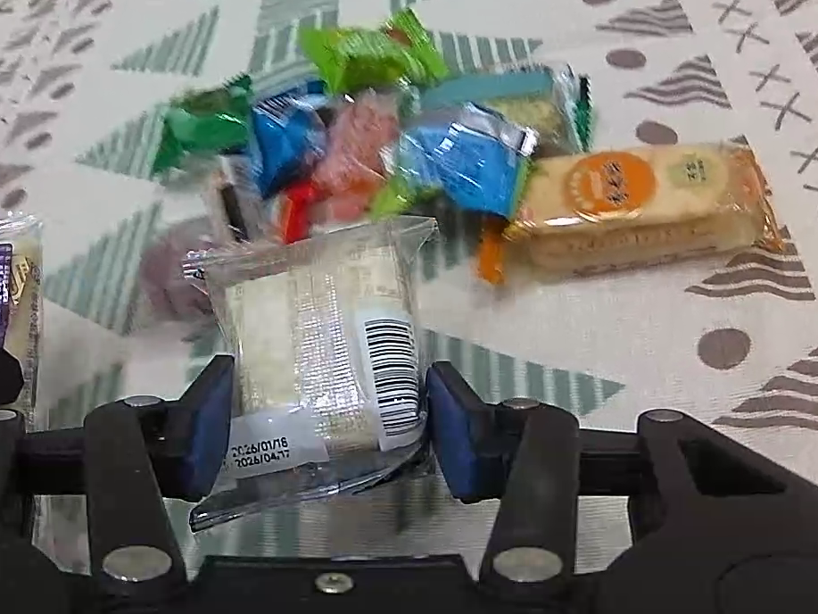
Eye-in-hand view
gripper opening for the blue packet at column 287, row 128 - 3.2 cm
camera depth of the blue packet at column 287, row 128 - 27.9 cm
